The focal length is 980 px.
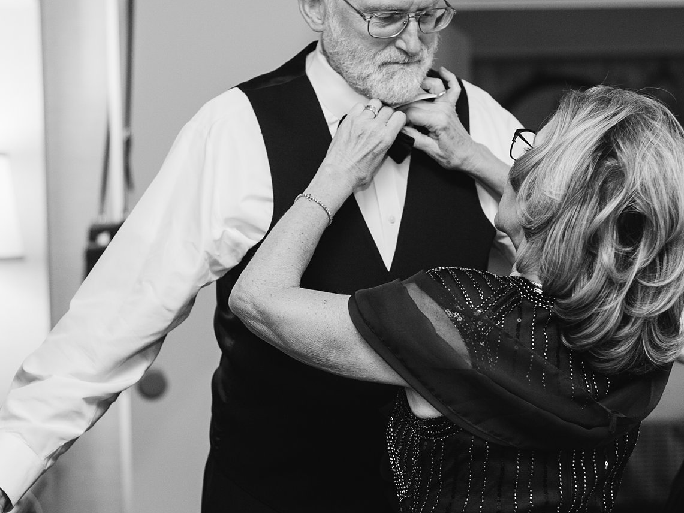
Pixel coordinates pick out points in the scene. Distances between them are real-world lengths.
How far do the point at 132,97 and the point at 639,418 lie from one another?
208 cm

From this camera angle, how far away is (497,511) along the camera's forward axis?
1.07 meters

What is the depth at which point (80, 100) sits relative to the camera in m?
3.14

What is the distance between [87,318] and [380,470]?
1.54 feet

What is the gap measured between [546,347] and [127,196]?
6.49 feet

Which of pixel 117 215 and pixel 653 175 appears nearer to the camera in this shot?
pixel 653 175

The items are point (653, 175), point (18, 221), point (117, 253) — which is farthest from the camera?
point (18, 221)

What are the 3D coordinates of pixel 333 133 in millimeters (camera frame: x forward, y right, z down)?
(1463, -13, -182)

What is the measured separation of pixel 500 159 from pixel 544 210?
479mm

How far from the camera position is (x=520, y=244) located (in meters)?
1.14

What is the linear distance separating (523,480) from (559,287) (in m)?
0.22

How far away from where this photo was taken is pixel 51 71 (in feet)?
10.3

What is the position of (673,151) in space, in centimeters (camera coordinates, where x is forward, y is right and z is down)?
(104, 35, -11)

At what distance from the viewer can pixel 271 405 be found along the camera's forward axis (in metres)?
1.44

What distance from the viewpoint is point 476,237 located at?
1469mm

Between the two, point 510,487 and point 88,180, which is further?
point 88,180

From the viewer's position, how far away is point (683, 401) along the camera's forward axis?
4.88 meters

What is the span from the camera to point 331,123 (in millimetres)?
1474

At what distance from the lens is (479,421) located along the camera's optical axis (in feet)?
3.40

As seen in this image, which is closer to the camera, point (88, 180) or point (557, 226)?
point (557, 226)

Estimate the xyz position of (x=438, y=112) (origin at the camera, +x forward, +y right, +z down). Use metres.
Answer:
(1.40, 0.14, -0.21)

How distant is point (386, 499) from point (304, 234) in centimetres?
47

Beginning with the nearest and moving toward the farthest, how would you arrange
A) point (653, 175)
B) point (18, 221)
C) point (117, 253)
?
point (653, 175), point (117, 253), point (18, 221)
